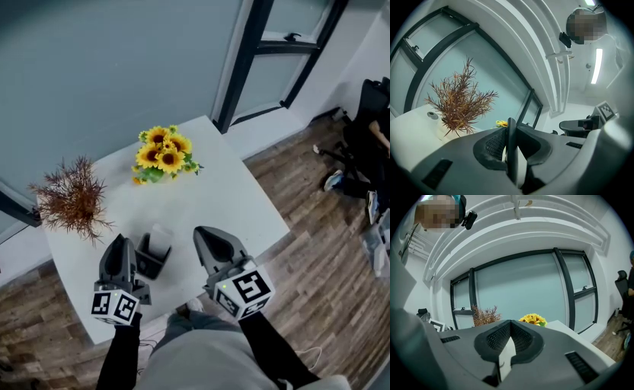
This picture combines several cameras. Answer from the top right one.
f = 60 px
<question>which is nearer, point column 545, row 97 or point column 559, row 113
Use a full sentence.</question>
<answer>Of point column 545, row 97 and point column 559, row 113, the shallower in depth is point column 545, row 97.</answer>
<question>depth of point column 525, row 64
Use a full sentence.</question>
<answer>Point column 525, row 64 appears at a camera distance of 0.84 m.</answer>
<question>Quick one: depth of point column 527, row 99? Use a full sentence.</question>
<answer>From the lens, point column 527, row 99 is about 1.29 m away.</answer>
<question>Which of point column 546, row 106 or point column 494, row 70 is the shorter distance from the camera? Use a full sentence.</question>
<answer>Of point column 494, row 70 and point column 546, row 106, the one nearer the lens is point column 494, row 70.</answer>
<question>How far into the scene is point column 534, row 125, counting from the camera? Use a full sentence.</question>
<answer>Relative to the camera, point column 534, row 125 sits at a depth of 1.66 m.</answer>
